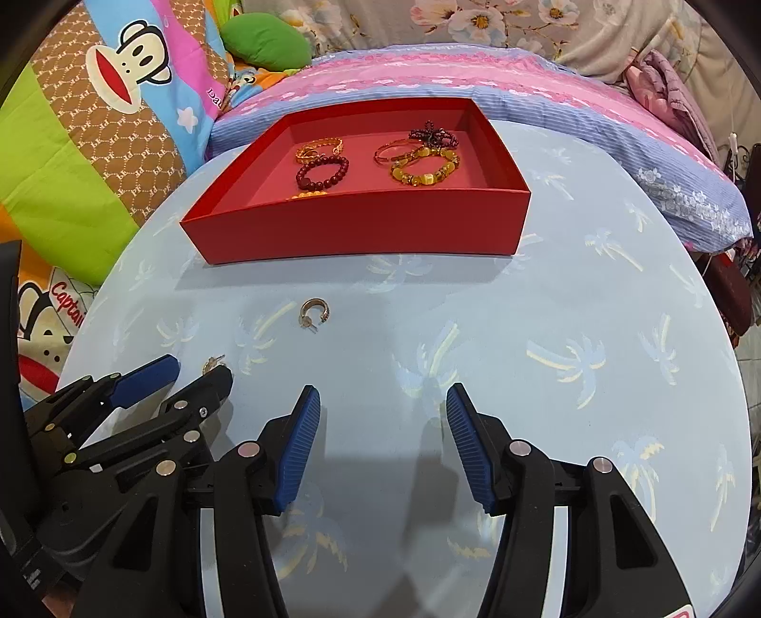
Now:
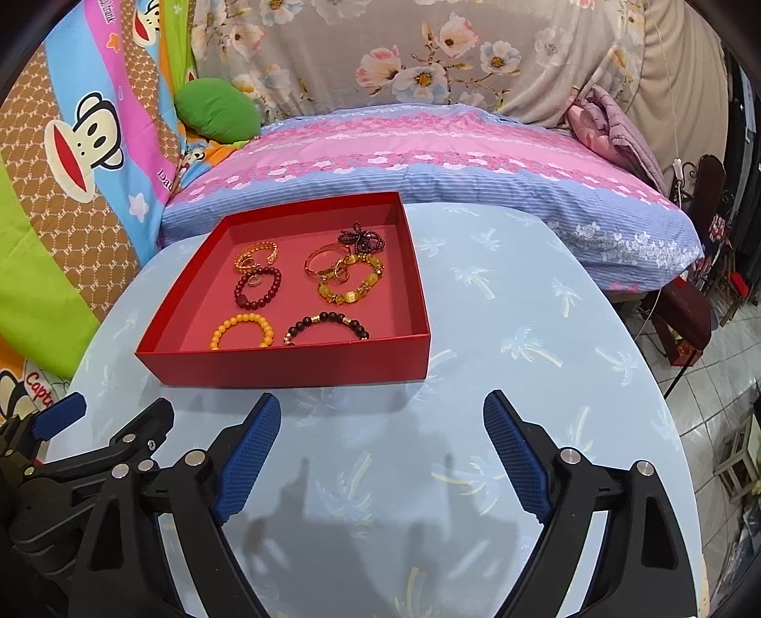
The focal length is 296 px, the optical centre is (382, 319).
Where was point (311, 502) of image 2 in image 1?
[385, 378]
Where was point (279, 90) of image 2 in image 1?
[330, 25]
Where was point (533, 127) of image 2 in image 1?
[592, 80]
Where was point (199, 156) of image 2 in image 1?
[248, 80]
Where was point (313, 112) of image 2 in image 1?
[365, 47]
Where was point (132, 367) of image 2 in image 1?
[173, 256]
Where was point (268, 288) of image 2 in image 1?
[335, 171]
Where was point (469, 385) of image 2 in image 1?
[560, 268]
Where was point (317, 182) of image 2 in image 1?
[382, 93]
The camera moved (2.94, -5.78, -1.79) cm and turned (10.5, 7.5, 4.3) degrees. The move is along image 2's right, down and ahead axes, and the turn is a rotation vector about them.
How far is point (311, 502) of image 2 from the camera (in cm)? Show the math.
Same point in image 1: (385, 378)
Lens distortion: too large to triangulate
Estimated depth ≈ 15.7 cm
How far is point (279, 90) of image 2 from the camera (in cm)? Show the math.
Same point in image 1: (330, 25)
Lens distortion: too large to triangulate
Estimated depth ≈ 85.8 cm
